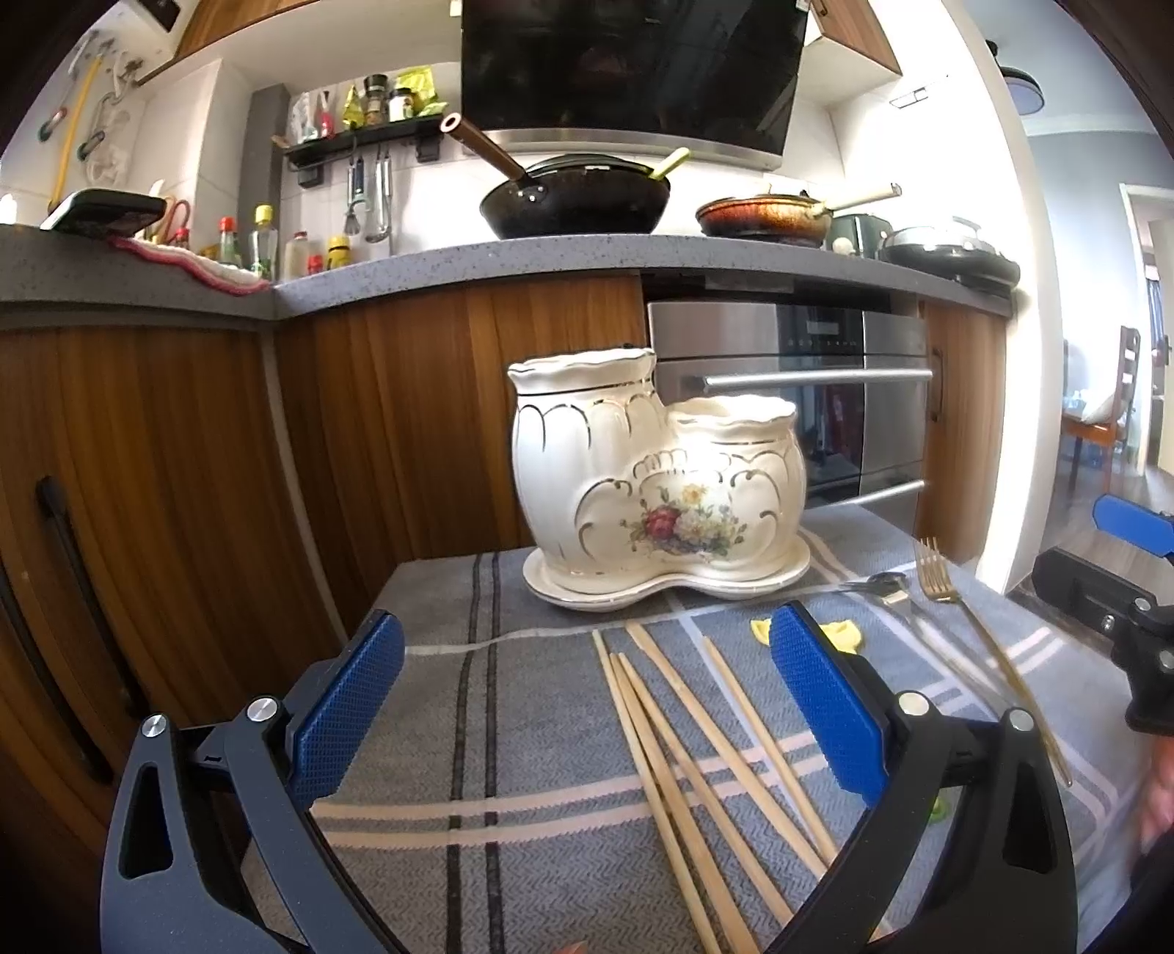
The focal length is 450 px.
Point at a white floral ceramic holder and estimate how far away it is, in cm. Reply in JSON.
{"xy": [633, 492], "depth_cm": 23.2}
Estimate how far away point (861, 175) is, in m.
1.019
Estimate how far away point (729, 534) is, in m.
0.236
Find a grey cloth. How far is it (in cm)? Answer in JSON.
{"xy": [491, 820], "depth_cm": 13.5}
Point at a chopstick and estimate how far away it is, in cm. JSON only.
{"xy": [679, 866], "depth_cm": 11.0}
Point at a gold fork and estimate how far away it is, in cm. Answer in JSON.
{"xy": [931, 564], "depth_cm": 26.0}
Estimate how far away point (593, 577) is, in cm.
25.8
